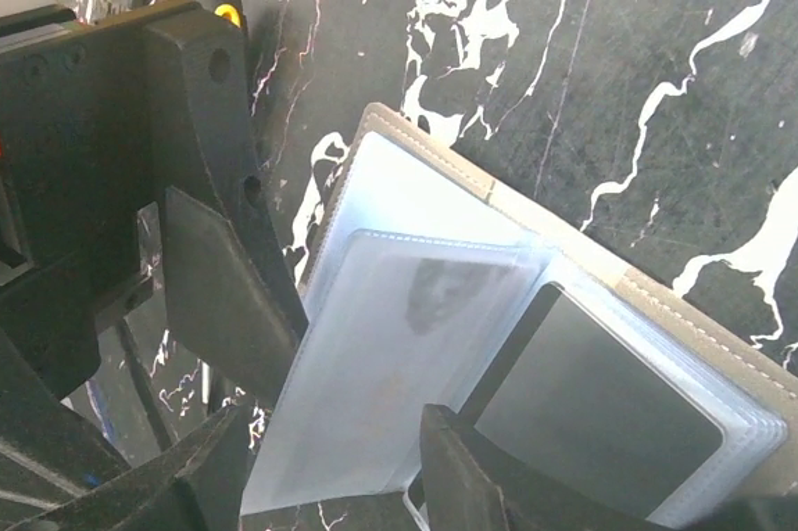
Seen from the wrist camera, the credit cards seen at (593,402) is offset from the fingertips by 2.5 in to the right.
